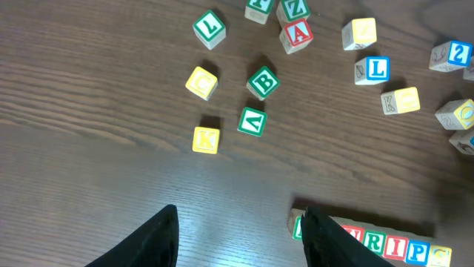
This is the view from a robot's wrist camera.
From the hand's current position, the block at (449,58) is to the right.
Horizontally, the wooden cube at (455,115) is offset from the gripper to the right.
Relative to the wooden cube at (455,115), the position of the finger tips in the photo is lower.
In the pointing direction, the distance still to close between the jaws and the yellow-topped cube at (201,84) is 220 mm.
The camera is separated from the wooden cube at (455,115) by 308 mm.
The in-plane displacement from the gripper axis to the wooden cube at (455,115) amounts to 281 mm right and 42 mm down.
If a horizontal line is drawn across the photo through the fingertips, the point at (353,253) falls below it.
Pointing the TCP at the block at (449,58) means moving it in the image up.
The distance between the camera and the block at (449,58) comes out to 306 mm.
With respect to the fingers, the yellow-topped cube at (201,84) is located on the left.
